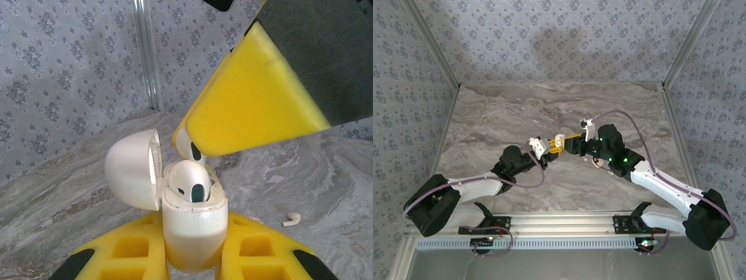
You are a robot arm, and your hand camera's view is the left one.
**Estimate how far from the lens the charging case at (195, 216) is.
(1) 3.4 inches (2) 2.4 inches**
2

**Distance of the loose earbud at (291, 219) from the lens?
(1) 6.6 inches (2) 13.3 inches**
2

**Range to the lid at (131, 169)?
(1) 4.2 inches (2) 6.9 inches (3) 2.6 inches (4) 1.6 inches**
3

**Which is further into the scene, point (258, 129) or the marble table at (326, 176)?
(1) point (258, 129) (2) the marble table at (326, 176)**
2

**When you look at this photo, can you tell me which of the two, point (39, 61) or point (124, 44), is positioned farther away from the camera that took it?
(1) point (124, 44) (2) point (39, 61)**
1

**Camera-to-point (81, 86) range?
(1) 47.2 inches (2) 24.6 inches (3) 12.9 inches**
2

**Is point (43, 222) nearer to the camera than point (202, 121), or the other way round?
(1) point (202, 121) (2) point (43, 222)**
1

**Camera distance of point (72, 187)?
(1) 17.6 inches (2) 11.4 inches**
1

